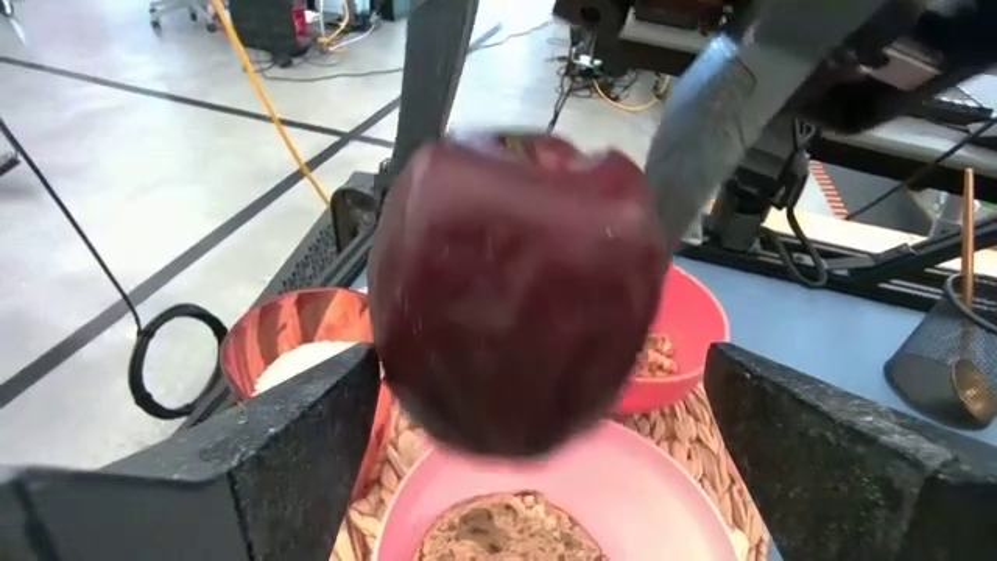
Q1. how much further forward from the jaw tips to the red bowl at 690,320
Answer in centimetres.
A1. 26

Q2. TCP to the dark red fruit, side/vertical/depth components? Answer in centimetres. Positive means right and up and forward.
A2. (-1, +3, -1)

Q3. Is the red bowl at 690,320 to your left, gripper-wise?
A3. No

